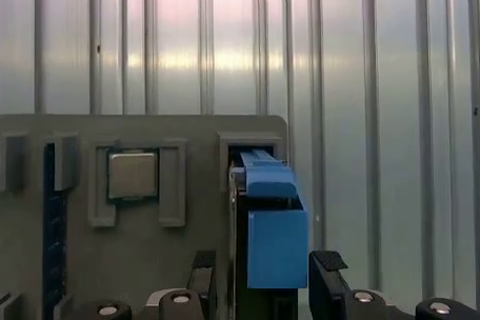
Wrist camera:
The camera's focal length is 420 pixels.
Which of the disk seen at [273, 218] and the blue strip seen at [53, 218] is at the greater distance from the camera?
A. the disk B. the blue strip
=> B
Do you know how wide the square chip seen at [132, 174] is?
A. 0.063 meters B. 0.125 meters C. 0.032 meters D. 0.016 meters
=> C
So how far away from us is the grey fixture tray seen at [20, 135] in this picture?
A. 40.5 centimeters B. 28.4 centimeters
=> B
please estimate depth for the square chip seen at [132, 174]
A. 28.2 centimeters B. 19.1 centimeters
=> A
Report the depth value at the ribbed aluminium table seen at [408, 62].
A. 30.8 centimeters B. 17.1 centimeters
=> A
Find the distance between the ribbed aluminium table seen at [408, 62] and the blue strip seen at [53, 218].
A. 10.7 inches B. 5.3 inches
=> A
